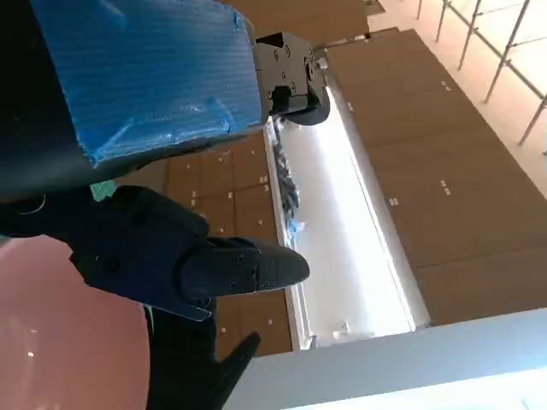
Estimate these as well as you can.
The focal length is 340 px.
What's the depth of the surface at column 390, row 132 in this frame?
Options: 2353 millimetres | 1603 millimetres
2353 millimetres
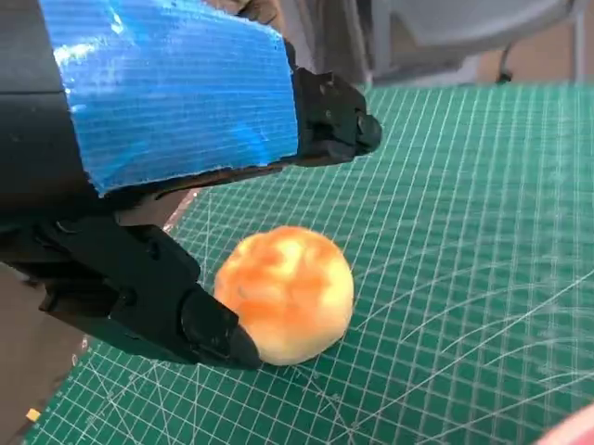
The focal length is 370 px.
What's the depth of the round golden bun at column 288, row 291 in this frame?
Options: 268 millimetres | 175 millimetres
175 millimetres
